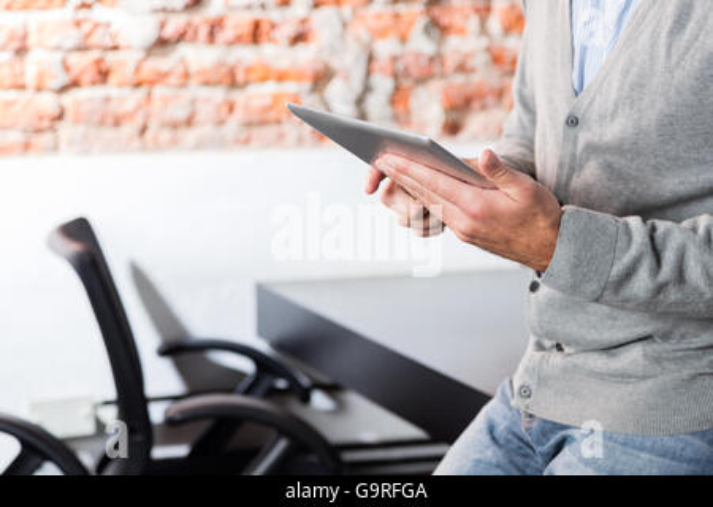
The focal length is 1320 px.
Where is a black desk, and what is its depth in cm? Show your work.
Pixel: (406, 339)
Edges: (260, 324), (523, 349)
Size in pixels = √((523 - 260)² + (349 - 324)²) = 264 px
Actual size ≈ 41.4 cm
Distance from the camera = focal length × actual size / size in pixels = 1320 × 41.4 / 264 = 207.0 cm
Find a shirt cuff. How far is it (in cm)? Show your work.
Pixel: (583, 254)
Edges: (571, 295), (594, 211)
Size in pixels = √((594 - 571)² + (295 - 211)²) = 87 px
Actual size ≈ 9.3 cm
Distance from the camera = focal length × actual size / size in pixels = 1320 × 9.3 / 87 = 141.1 cm
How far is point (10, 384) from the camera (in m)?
2.31
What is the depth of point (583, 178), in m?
1.50
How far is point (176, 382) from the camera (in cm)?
240.3
